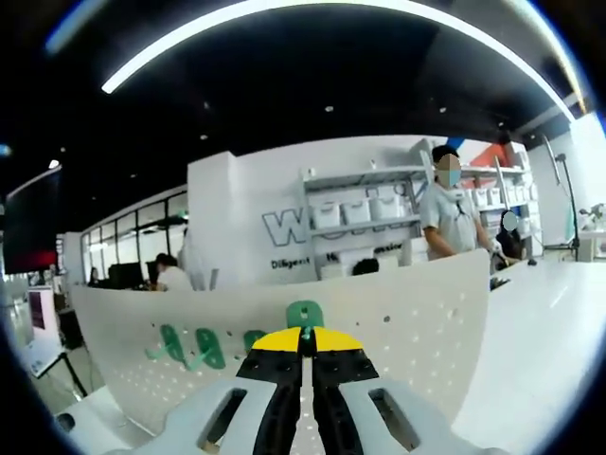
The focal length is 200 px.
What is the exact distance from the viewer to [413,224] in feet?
8.350

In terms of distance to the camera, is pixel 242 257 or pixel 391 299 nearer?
pixel 391 299

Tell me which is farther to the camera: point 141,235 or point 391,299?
point 141,235

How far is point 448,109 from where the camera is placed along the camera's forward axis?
6.129 feet

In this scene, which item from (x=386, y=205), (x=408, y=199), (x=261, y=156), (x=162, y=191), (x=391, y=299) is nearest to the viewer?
(x=391, y=299)

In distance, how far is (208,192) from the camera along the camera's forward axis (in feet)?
8.308

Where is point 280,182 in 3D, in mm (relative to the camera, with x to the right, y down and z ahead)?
(-360, -725, 2706)

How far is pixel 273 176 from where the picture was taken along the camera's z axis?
2.717 m

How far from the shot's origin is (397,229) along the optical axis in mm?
2574

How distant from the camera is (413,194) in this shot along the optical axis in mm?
2482

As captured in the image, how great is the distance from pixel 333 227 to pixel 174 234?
3135mm

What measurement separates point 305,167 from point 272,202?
67.0 cm

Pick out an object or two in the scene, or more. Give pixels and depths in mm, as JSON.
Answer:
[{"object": "green hook", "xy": [305, 315], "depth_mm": 127}, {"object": "mounted hooks", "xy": [206, 347], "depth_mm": 149}, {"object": "person", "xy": [446, 213], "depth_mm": 1083}, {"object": "plate", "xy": [417, 322], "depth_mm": 137}]

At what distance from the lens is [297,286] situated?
145 mm

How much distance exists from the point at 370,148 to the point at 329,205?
1.333 meters

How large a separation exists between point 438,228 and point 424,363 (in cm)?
125.2

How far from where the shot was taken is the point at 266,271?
267.4 cm

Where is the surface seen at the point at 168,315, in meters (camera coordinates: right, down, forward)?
(-0.138, 0.080, 0.153)
